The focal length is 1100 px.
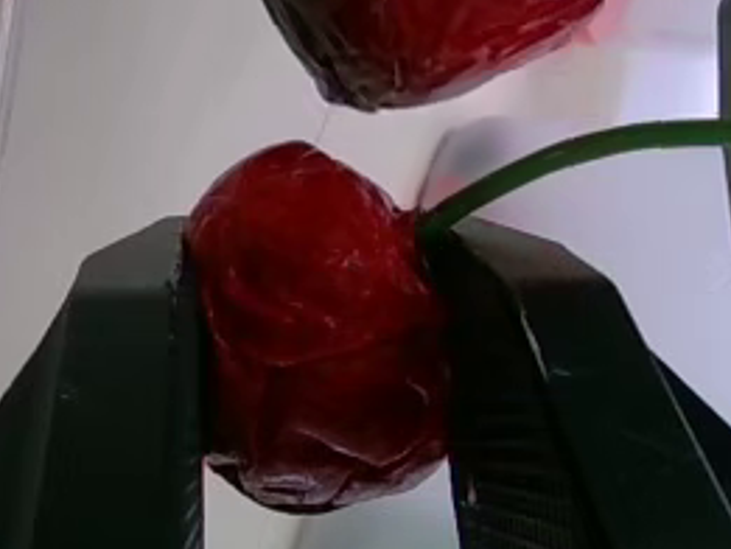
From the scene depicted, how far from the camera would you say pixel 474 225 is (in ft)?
0.314

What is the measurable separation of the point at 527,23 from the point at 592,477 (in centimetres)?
3.8

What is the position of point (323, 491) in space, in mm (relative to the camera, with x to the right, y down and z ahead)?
(-4, 17, 89)

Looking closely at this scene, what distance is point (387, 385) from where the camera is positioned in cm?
8.4

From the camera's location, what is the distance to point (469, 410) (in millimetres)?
83

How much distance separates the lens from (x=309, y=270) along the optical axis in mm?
83

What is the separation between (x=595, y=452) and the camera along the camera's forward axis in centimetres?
6.7

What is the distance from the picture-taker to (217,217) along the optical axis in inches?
3.43

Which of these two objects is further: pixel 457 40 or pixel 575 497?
pixel 457 40

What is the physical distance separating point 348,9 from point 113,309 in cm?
3.1

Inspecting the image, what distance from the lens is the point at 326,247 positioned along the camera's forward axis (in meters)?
0.084

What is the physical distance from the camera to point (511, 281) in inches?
3.18

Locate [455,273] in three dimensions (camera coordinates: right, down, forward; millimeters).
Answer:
(7, 0, 89)

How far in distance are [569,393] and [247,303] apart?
0.025m

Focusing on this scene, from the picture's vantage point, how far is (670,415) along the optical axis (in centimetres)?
7.0

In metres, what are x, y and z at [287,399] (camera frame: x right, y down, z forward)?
(-0.006, 0.009, 0.083)

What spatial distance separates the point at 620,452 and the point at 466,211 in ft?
0.123
